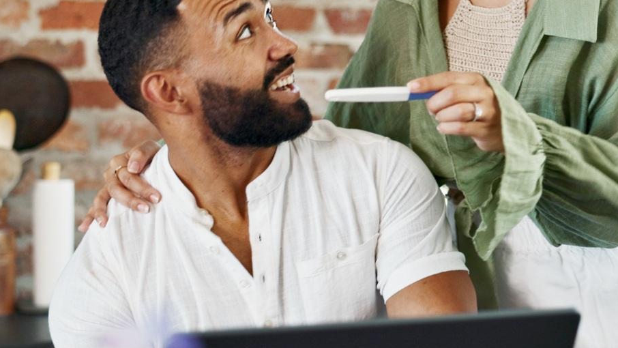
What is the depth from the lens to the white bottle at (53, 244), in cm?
265.2
